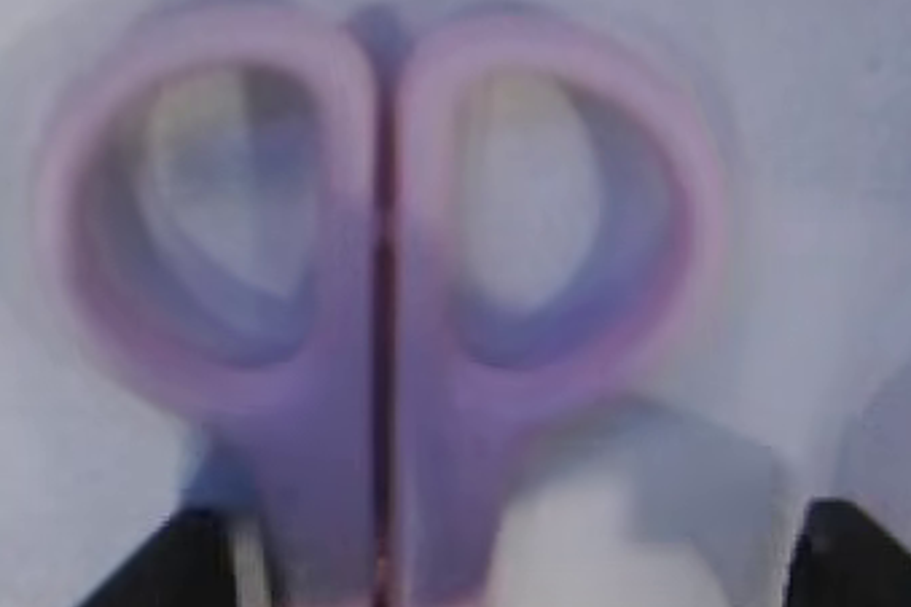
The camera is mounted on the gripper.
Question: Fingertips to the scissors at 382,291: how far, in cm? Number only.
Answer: 2.9

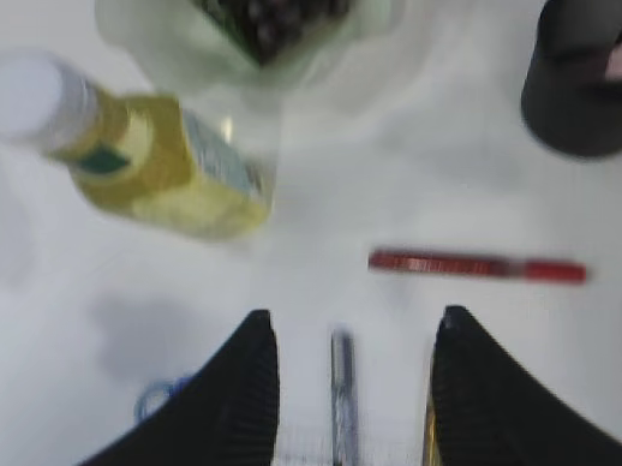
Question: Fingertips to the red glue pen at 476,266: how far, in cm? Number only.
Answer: 25.4

